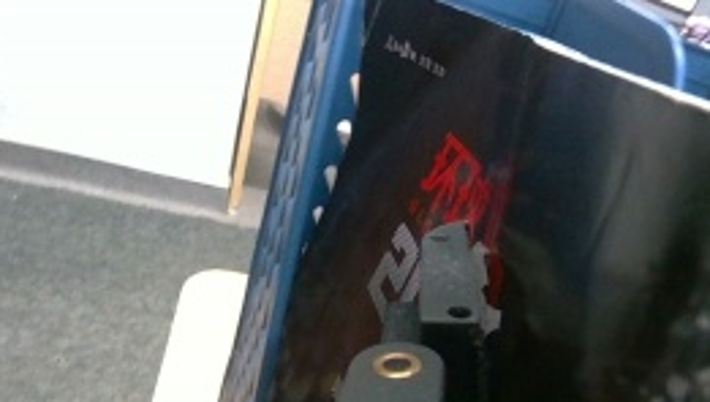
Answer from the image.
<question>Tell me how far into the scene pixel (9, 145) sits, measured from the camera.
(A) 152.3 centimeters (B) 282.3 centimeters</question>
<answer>(A) 152.3 centimeters</answer>
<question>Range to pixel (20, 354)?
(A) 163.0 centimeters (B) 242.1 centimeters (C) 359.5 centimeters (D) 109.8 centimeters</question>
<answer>(D) 109.8 centimeters</answer>
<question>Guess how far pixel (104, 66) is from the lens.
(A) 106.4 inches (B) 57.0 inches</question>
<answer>(B) 57.0 inches</answer>
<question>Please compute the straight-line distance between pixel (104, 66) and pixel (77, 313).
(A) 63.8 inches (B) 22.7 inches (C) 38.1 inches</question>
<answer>(B) 22.7 inches</answer>
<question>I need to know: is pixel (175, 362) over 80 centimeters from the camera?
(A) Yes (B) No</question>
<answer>(B) No</answer>
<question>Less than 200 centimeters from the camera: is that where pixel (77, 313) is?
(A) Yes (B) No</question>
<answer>(A) Yes</answer>
